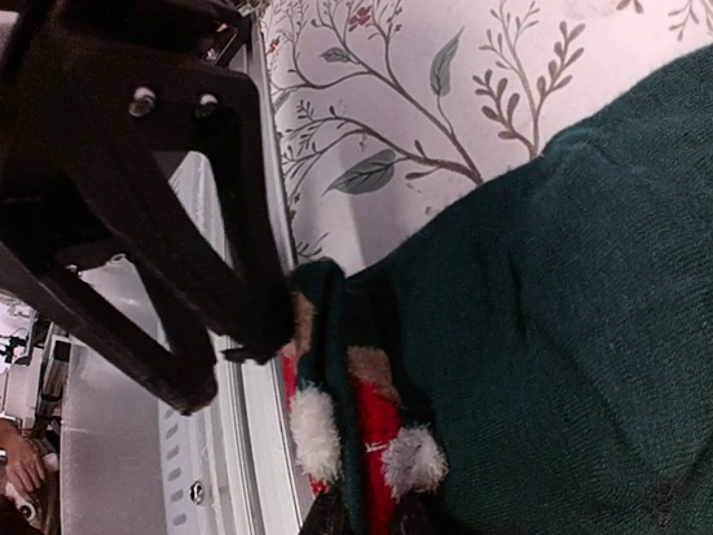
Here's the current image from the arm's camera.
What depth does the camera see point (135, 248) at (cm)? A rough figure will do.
8 centimeters
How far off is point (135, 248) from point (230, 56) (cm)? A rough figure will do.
29 centimeters
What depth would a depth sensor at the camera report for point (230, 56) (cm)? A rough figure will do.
31 centimeters
